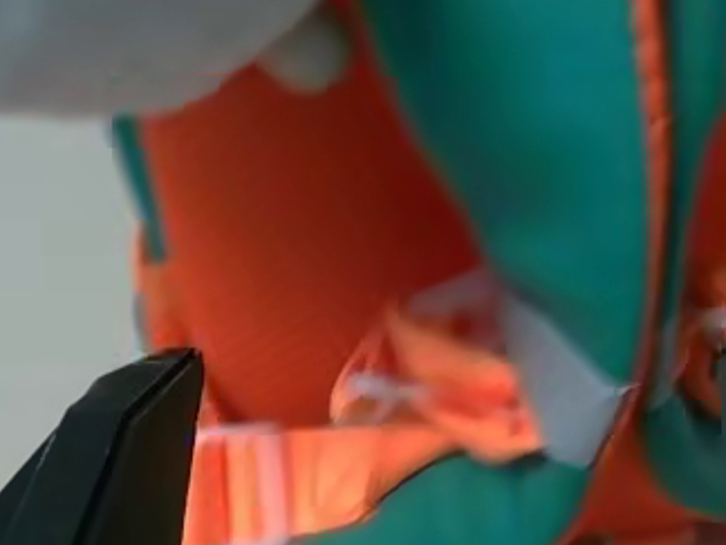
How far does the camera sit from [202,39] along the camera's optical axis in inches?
4.79

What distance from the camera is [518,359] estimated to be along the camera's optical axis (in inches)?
6.43

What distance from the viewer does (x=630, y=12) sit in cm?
11.9

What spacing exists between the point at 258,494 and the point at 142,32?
0.125 metres

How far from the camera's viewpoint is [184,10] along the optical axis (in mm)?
116

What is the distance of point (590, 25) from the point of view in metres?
0.121

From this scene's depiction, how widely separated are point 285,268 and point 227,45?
0.243 ft

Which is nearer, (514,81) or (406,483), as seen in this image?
(514,81)

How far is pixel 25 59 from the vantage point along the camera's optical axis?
11.4 centimetres

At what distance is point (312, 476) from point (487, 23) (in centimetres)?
11.8

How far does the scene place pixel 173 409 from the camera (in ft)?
0.370

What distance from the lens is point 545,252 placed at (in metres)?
0.143

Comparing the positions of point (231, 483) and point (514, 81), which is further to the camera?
point (231, 483)

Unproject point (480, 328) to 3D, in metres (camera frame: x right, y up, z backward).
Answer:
(0.023, -0.011, -0.175)

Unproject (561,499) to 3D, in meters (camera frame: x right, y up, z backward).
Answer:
(0.039, -0.045, -0.170)

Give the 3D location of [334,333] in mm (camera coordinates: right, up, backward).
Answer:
(-6, -14, -199)

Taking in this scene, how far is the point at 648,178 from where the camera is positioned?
129mm

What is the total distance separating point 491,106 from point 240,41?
0.037 meters

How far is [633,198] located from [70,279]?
319 mm

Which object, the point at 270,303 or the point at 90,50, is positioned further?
the point at 270,303

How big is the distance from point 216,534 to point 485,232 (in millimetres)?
110
